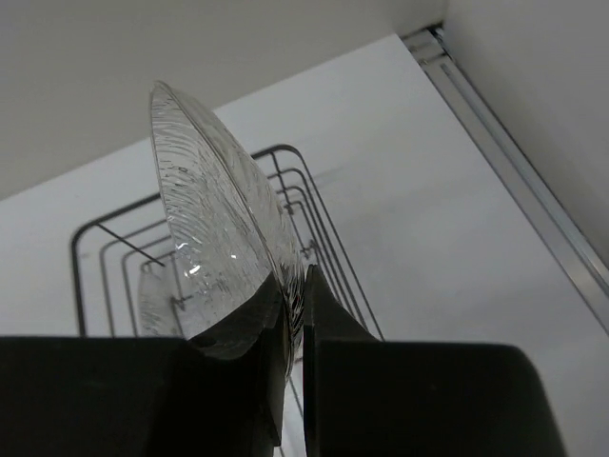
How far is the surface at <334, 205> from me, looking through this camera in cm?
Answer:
46.4
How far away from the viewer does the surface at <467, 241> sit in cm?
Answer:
42.5
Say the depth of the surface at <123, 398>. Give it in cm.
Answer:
3.0
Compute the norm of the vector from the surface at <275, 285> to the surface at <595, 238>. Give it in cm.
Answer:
45.8
